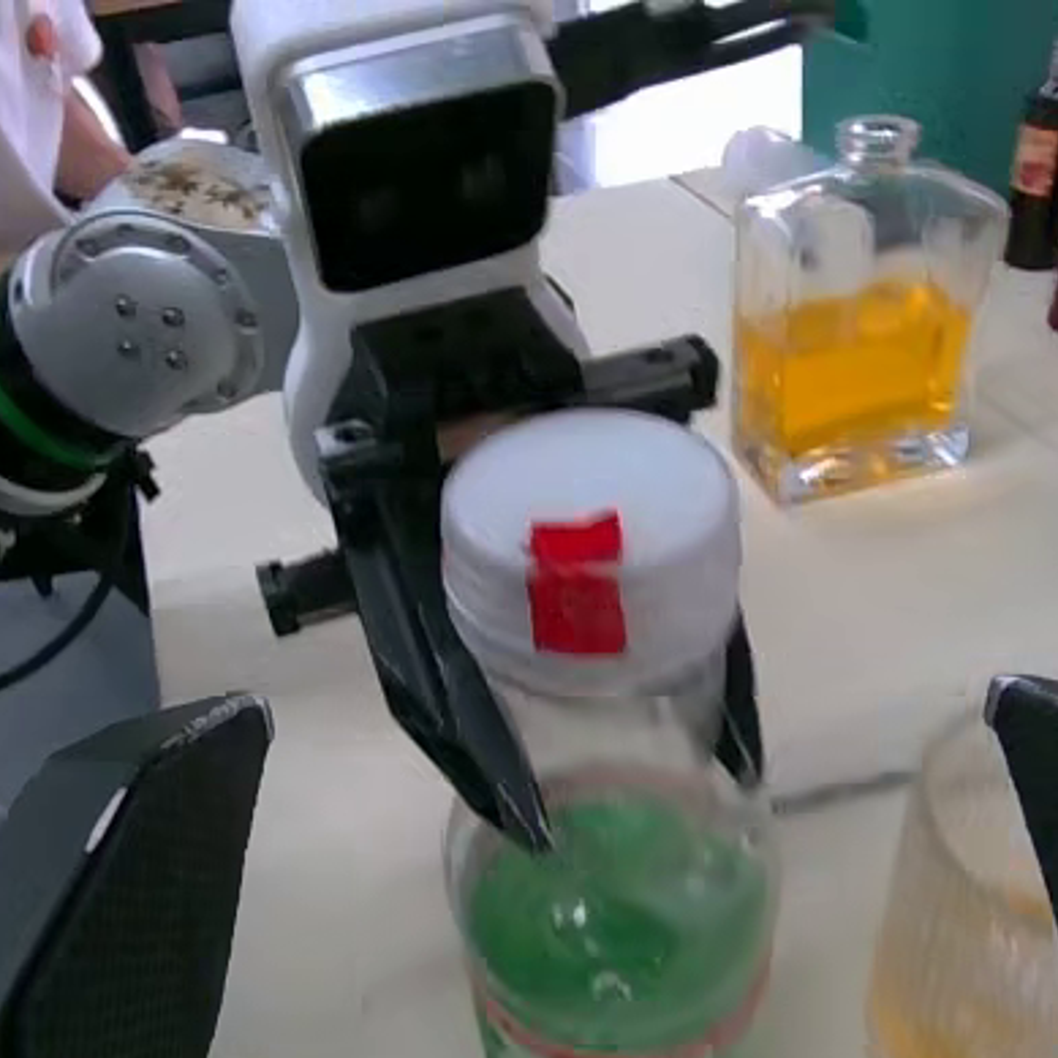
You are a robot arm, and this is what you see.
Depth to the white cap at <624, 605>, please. About 12.2 cm.
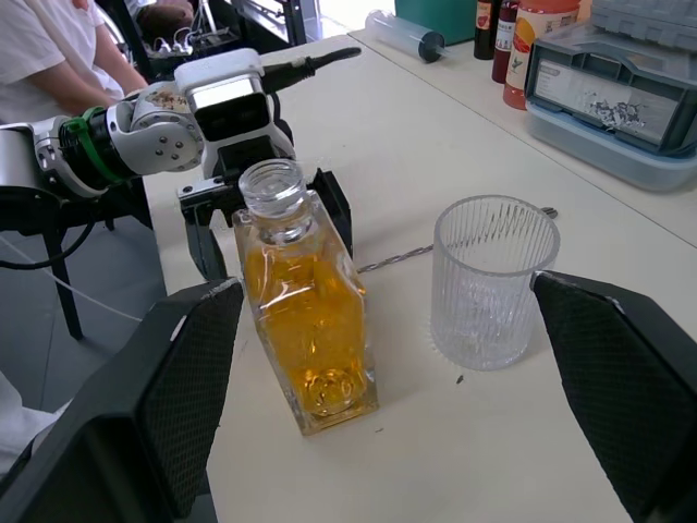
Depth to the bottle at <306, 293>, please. About 18.9 cm.
